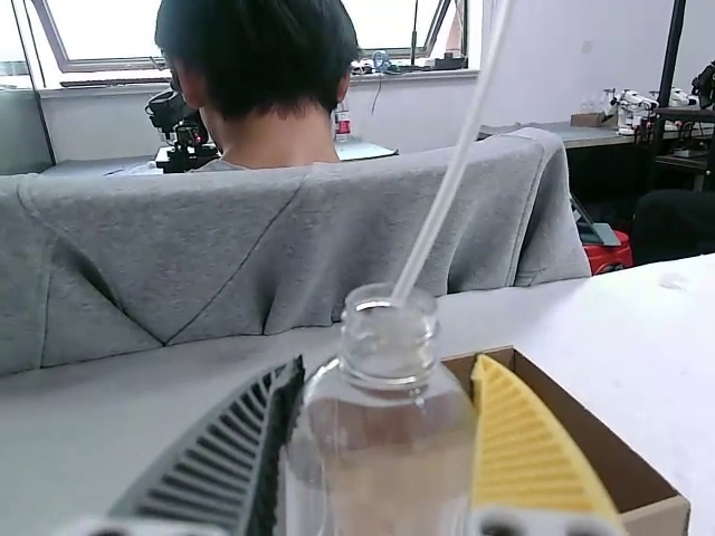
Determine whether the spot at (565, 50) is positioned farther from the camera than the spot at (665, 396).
yes
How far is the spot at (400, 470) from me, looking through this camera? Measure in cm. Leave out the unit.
10.5
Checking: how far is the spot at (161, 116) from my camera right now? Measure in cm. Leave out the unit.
95.2
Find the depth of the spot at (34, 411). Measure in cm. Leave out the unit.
39.9
